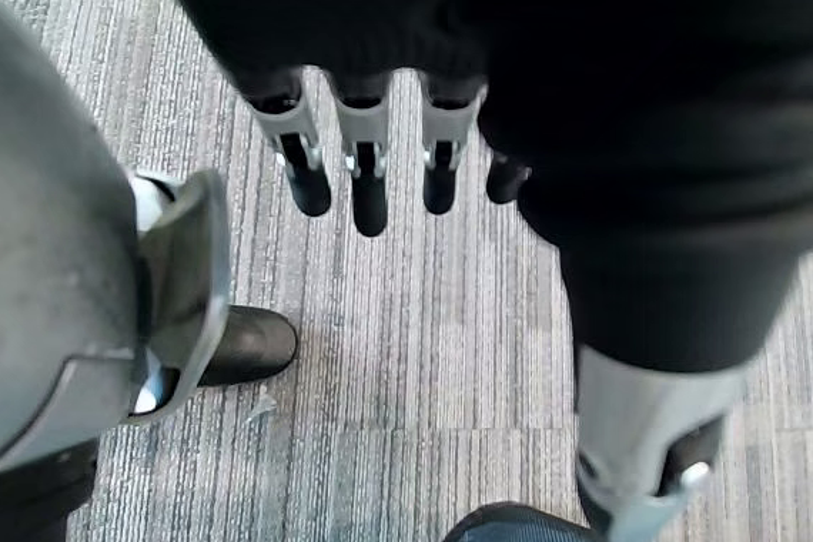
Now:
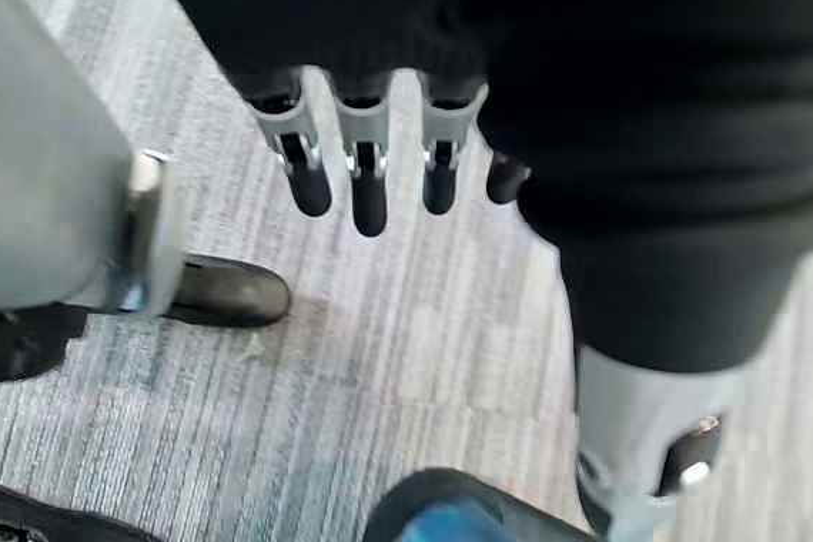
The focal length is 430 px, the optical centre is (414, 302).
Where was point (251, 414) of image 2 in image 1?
[273, 480]
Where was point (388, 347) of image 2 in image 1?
[416, 374]
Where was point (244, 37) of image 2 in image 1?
on the gripper
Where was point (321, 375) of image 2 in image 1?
[346, 420]
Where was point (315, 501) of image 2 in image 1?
out of view
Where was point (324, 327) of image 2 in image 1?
[341, 364]
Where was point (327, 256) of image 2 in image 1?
[331, 281]
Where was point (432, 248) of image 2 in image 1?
[446, 256]
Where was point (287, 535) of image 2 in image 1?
out of view
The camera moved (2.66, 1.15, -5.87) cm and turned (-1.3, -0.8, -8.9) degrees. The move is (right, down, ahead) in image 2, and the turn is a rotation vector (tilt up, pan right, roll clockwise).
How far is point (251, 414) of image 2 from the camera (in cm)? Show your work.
Same point in image 1: (273, 480)
Lens distortion: small
Corrected for the turn = (273, 480) rotated by (1.3, 0.8, 8.9) degrees = (256, 445)
Disparity in y = 445 - 414 = 31 px
Pixels from centre = 445 - 302 = 143 px
Depth = (focal length * move down - pixels from centre * move ahead) / disparity = (430 * 1.15 - 143 * (-5.87)) / 31 = (494.5 - (-839.41)) / 31 = 1333.91 / 31 = 43.0 cm
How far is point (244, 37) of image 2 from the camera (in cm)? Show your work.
Same point in image 1: it moves with the camera, so can't triangulate
Estimated depth: about 6.6 cm
